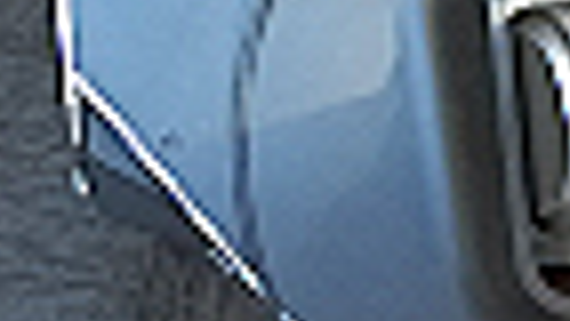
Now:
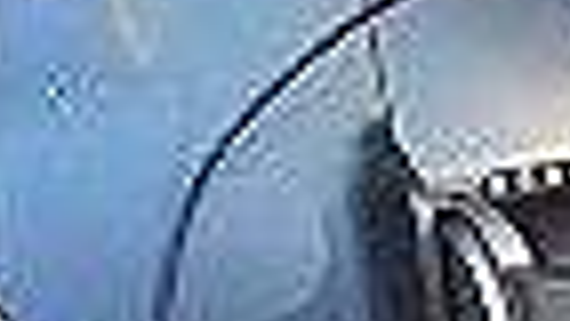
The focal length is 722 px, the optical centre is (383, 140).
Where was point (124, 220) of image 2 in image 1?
[207, 4]
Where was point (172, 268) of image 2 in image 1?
[253, 50]
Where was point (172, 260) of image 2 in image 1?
[253, 43]
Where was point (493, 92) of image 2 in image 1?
out of view
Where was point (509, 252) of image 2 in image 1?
out of view
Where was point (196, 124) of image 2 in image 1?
out of view
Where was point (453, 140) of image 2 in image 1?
out of view
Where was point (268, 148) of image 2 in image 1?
out of view
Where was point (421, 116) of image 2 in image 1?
out of view
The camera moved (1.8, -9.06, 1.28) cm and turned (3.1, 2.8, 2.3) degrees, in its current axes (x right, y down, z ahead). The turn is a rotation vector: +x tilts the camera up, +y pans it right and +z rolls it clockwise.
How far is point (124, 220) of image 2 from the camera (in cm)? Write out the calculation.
Match in image 1: (207, 4)
Lens distortion: small
Without the rotation = (207, 4) rotated by (-3.1, -2.8, -2.3) degrees = (166, 50)
Disparity in y = 50 - 220 = -170 px
Pixels from centre = 50 - 140 = -90 px
Depth = (focal length · move down - pixels from centre · move ahead) / disparity = (722 · (-9.06) - (-90) · 1.28) / (-170) = (-6541.32 - (-115.2)) / (-170) = -6426.12 / (-170) = 37.8 cm
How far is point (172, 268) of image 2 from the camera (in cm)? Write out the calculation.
Match in image 1: (253, 50)
Lens distortion: small
Without the rotation = (253, 50) rotated by (-3.1, -2.8, -2.3) degrees = (214, 95)
Disparity in y = 95 - 268 = -173 px
Pixels from centre = 95 - 140 = -45 px
Depth = (focal length · move down - pixels from centre · move ahead) / disparity = (722 · (-9.06) - (-45) · 1.28) / (-173) = (-6541.32 - (-57.6)) / (-173) = -6483.72 / (-173) = 37.5 cm
